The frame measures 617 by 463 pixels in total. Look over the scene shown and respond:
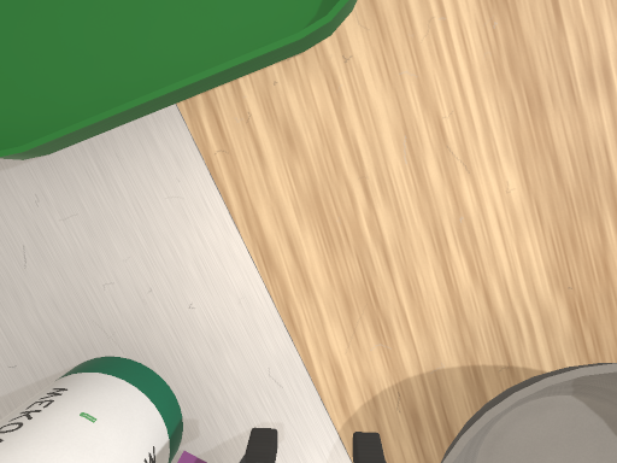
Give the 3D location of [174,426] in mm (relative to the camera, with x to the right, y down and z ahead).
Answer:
(-59, 86, 167)

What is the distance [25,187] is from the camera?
0.166m

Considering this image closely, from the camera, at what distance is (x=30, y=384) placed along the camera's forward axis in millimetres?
179

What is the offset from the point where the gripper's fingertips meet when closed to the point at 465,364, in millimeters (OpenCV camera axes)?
(66, -17, 30)

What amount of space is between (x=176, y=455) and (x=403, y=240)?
14.5 cm

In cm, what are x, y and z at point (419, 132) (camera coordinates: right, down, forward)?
(4.5, -4.1, 15.5)

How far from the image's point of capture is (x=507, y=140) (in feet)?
0.502

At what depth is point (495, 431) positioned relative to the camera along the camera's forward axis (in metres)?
0.165

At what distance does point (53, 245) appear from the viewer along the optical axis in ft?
0.555

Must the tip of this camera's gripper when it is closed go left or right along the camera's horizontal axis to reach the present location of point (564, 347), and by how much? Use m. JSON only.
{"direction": "right", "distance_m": 0.107}

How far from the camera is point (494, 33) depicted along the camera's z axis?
148mm

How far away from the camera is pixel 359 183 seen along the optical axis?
159 millimetres

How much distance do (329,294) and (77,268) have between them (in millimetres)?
113

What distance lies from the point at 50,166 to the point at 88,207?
0.94 inches

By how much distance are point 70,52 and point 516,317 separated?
0.216 metres

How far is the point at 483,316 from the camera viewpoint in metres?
0.163

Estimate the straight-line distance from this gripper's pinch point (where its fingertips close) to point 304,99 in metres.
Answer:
0.131

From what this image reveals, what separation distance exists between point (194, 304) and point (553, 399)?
0.525 feet

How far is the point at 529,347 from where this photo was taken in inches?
6.44

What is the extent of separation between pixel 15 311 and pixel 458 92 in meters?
0.217

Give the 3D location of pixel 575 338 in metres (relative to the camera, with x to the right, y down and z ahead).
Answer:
(0.114, 0.045, 0.162)
